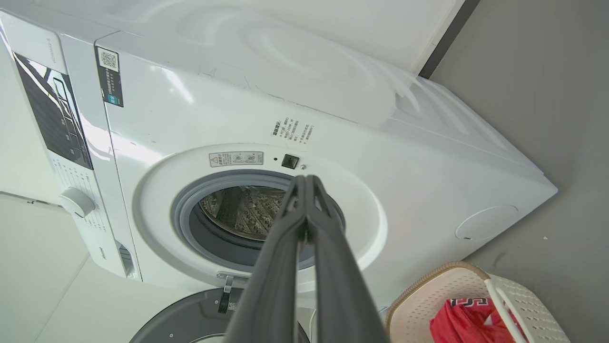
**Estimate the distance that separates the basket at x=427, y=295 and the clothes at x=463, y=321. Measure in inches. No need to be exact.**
3 in

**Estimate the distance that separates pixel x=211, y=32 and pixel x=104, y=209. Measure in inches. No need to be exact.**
14 in

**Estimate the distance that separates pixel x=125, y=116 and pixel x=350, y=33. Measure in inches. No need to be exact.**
28 in

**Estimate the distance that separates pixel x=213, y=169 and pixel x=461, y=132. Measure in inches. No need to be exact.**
17 in

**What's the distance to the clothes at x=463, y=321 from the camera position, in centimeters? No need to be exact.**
42 cm

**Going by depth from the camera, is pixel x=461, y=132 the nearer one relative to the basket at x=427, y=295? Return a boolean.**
true

